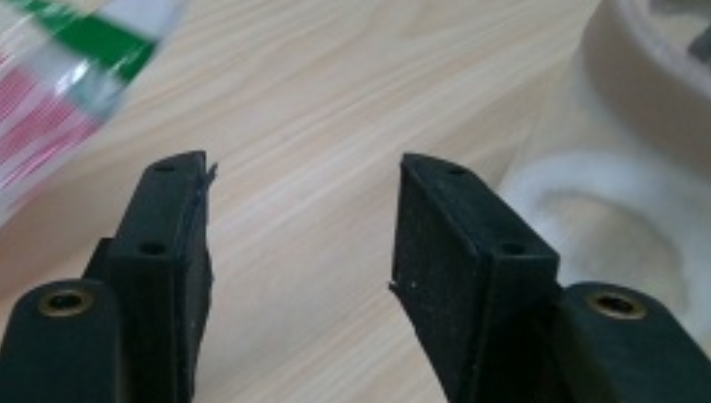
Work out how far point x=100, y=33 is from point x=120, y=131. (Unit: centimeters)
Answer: 9.3
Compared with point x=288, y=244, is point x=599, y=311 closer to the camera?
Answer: Yes.
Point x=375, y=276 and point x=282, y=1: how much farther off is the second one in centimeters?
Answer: 9.4
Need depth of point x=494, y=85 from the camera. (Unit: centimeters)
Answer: 28.8
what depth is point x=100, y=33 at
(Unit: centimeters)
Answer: 14.0
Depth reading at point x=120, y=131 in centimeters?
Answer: 22.8
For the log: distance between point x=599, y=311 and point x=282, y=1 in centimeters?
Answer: 25.9
